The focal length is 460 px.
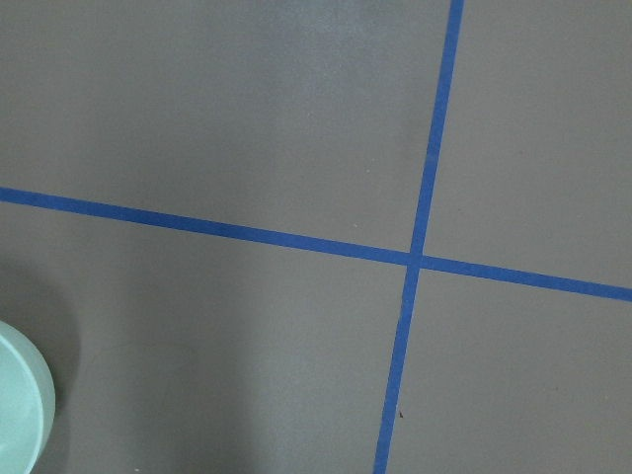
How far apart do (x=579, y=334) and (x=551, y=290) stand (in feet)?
0.138

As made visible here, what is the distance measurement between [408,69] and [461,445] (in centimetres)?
29.4

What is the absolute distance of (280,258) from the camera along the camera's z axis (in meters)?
0.342

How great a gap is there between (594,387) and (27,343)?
1.390ft

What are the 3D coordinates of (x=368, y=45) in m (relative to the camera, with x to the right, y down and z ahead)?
(0.039, -0.142, 0.340)

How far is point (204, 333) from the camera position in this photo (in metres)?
0.341

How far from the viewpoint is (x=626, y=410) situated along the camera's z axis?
36.4cm

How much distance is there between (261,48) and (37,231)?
0.692ft

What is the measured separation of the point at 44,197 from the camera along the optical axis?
0.330 m

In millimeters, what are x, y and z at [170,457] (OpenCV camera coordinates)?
(-110, 167, 342)

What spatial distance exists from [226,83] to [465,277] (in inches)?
9.15

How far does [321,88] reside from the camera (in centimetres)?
33.9

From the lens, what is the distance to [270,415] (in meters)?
0.346

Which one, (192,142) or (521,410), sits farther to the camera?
(521,410)

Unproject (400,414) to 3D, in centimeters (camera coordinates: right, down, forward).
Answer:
(6.5, 13.8, 35.2)

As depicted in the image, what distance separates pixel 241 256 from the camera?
1.117 feet

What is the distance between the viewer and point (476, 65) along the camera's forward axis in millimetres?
346

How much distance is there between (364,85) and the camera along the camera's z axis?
13.43 inches

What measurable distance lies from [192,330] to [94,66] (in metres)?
0.205

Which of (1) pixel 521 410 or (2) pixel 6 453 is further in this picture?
(1) pixel 521 410
